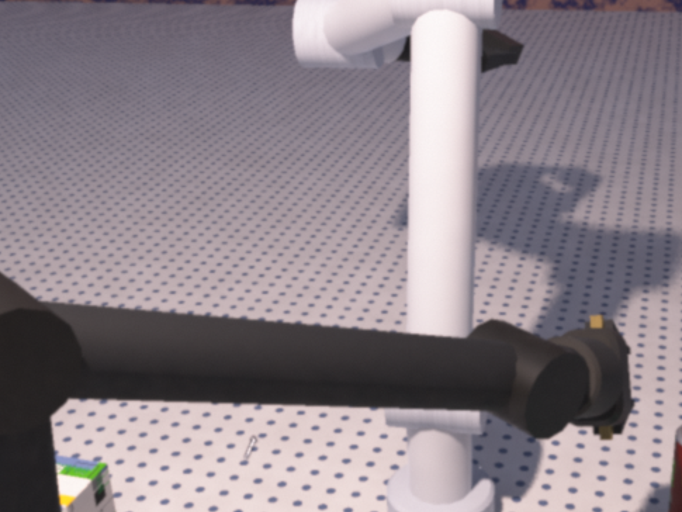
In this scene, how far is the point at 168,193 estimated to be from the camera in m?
1.952

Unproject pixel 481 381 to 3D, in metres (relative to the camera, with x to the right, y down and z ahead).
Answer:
(0.090, 0.081, 0.652)

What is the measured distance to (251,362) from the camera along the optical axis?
0.558m

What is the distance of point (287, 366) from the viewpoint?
571mm

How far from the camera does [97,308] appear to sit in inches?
20.77

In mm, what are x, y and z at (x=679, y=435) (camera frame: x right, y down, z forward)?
(304, 161, 900)

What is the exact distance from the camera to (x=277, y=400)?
0.580 meters

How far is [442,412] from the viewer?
933 mm

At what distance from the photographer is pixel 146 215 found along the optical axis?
1849 millimetres

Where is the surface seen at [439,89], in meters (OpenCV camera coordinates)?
(0.086, -0.145, 0.887)

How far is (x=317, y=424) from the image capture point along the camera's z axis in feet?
3.922

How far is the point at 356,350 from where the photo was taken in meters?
0.600
